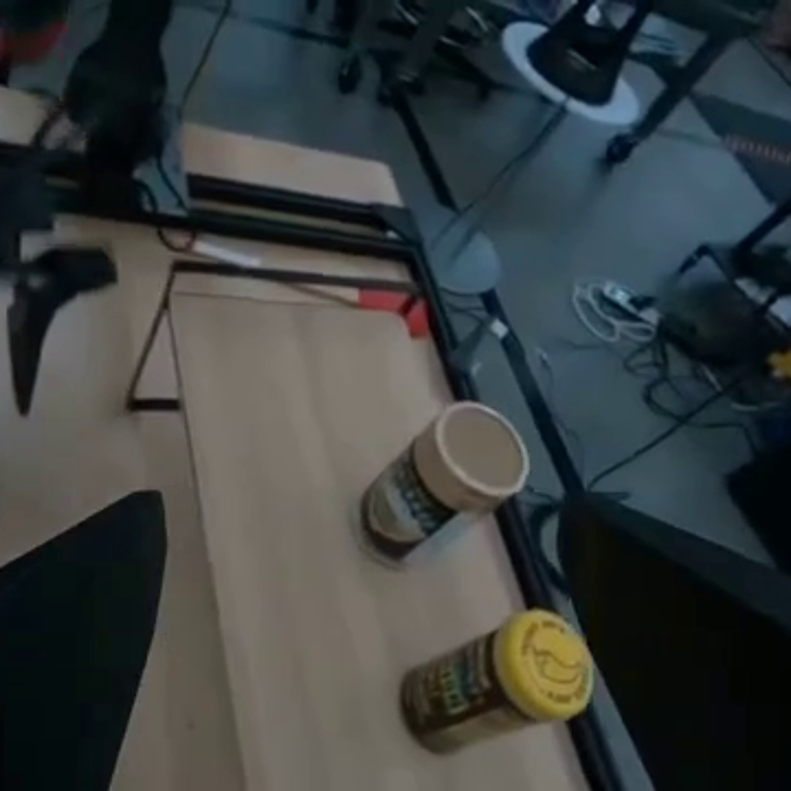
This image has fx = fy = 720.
L/R of the tan-lidded jar seen at (442, 482) w.r.t. gripper = Right
TCP lateral offset to the yellow-lidded jar seen at (499, 680) = Right by 9cm
the yellow-lidded jar seen at (499, 680) depth along approach from the gripper tips = 17cm
the tan-lidded jar seen at (442, 482) depth along approach from the gripper tips = 25cm
